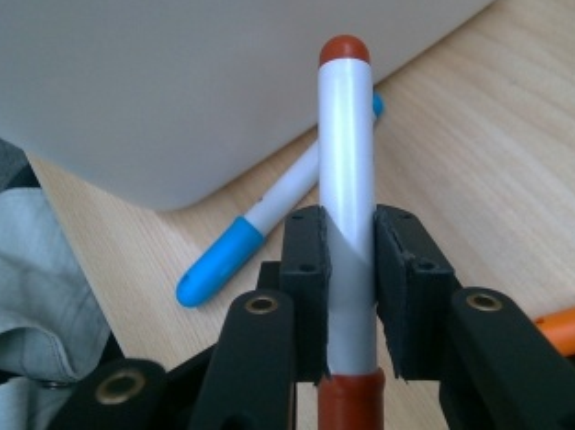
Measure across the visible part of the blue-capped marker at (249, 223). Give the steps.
Actual size: about 1.4 cm
Edges: (241, 216), (264, 237)
Apparent size = sqrt((264 - 241)^2 + (237 - 216)^2) = 31 px
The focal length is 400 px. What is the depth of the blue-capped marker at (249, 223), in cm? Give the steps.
Distance from the camera = focal length * actual size / apparent size = 400 * 1.4 / 31 = 18.1 cm
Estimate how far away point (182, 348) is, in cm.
18.5
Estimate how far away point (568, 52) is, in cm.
20.3
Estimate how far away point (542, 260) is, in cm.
17.5
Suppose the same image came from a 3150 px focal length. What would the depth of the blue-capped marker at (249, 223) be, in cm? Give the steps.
Distance from the camera = focal length * actual size / apparent size = 3150 * 1.4 / 31 = 142.3 cm
